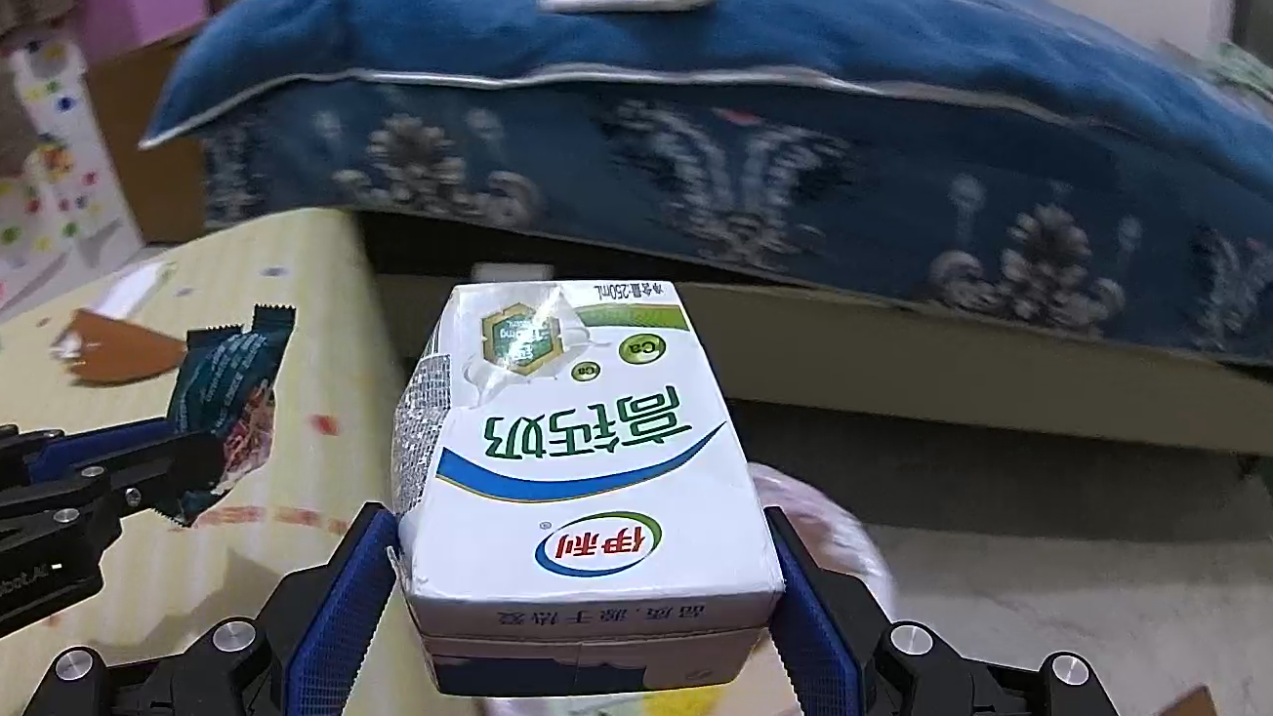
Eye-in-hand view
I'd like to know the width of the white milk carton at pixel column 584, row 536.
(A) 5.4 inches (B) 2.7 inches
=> B
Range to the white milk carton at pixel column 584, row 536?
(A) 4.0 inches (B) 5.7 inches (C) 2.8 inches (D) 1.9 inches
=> A
